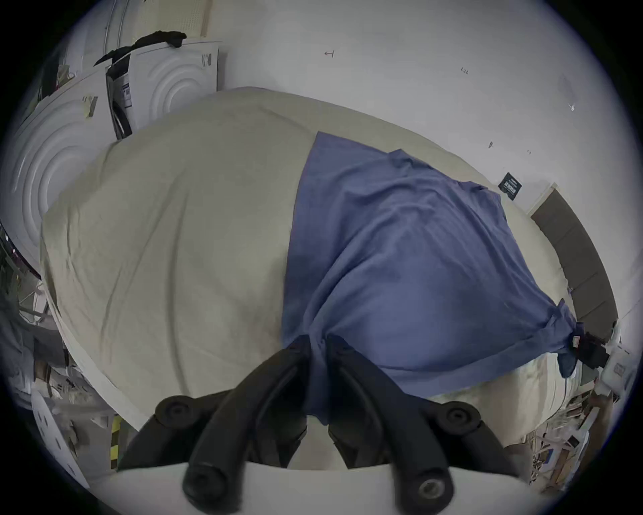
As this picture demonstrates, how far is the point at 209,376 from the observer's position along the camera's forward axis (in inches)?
4.72

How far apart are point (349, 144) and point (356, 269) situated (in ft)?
1.080

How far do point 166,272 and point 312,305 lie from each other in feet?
0.519

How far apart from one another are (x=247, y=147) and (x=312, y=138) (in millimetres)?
146

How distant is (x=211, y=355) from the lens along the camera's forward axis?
5.13 inches

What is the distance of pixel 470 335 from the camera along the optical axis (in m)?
0.182

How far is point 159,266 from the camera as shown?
0.518 ft

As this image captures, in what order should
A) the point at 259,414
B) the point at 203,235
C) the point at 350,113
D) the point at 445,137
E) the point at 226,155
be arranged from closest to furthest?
the point at 259,414 < the point at 203,235 < the point at 226,155 < the point at 350,113 < the point at 445,137

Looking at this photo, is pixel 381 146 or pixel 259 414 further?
pixel 381 146

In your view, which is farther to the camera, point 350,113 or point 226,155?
point 350,113

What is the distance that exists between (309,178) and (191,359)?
0.273m

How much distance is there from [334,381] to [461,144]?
47.16 inches

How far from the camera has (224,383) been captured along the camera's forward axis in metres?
0.121

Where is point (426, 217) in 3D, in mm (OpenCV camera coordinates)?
(170, -67, 277)

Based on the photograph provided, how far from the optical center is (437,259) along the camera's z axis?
0.239 metres

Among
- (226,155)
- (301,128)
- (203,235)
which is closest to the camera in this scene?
(203,235)

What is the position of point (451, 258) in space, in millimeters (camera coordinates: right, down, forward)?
(197, 0, 246)

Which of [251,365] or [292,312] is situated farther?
[292,312]

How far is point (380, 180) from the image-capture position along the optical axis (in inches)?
11.98

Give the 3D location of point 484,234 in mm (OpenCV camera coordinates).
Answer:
(335, -50, 297)

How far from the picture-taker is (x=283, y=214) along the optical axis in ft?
0.738

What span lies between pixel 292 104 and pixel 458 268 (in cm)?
72.2

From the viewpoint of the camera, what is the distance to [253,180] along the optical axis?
0.248 m
